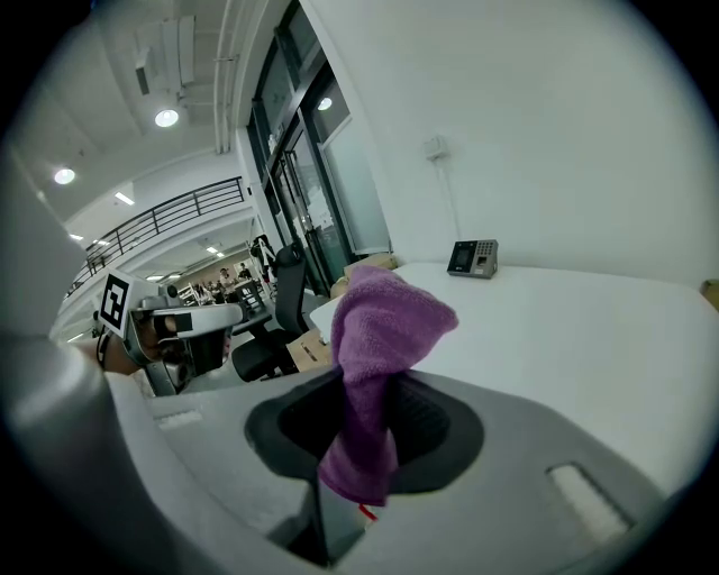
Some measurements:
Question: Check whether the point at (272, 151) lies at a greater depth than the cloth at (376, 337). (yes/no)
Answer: yes

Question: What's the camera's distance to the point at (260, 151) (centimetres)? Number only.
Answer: 290.2

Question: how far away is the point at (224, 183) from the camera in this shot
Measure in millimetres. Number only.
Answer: 3417

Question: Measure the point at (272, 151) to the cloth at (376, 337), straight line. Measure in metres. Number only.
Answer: 3.339

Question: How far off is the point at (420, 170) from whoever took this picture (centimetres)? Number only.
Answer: 66.6

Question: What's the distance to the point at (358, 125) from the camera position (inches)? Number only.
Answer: 29.0

